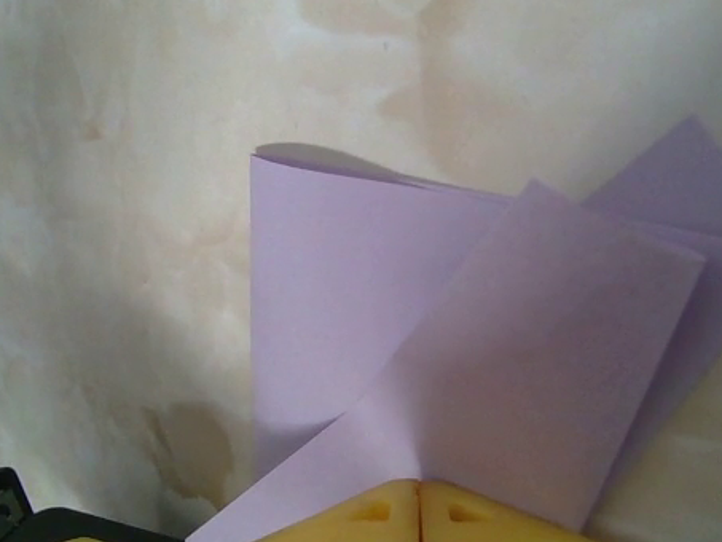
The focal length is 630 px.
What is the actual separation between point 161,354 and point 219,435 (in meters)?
0.03

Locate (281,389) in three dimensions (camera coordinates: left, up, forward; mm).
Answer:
(14, -21, 113)

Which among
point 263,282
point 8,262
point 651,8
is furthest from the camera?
point 8,262

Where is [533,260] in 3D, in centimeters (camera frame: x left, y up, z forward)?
(-2.0, 0.1, 7.2)

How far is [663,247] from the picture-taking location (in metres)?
0.06

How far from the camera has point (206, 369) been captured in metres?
0.13

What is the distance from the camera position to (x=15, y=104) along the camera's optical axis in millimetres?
180

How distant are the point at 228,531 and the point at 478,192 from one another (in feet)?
0.31

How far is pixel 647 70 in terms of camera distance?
6.0 centimetres

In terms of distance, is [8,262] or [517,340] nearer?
[517,340]

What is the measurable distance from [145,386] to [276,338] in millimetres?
60

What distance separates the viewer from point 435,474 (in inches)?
3.50

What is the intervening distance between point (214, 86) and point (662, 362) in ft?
0.28

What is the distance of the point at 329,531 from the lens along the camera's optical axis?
7.5 cm

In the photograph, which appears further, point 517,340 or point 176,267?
point 176,267

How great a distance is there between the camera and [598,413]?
7.0 cm

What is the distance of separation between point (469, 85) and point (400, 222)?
21 millimetres

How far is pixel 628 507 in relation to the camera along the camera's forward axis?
0.229ft

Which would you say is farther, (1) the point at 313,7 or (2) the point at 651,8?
(1) the point at 313,7

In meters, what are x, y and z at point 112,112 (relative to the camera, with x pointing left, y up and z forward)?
(0.054, 0.034, 0.140)

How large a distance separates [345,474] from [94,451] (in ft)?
0.38

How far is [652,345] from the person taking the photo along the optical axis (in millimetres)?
64

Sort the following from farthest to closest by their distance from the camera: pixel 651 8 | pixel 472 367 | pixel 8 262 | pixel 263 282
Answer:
pixel 8 262
pixel 263 282
pixel 472 367
pixel 651 8
